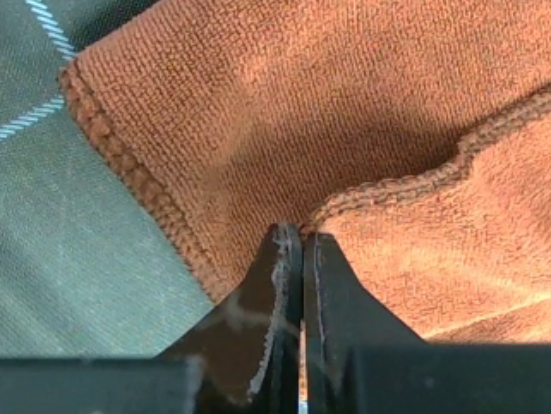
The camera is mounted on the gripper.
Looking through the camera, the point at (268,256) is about 12.2 cm away.
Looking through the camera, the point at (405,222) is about 17.2 cm away.
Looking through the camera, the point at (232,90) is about 15.1 cm away.
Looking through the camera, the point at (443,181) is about 17.0 cm away.
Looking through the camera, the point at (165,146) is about 15.2 cm away.
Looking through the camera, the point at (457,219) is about 17.4 cm away.
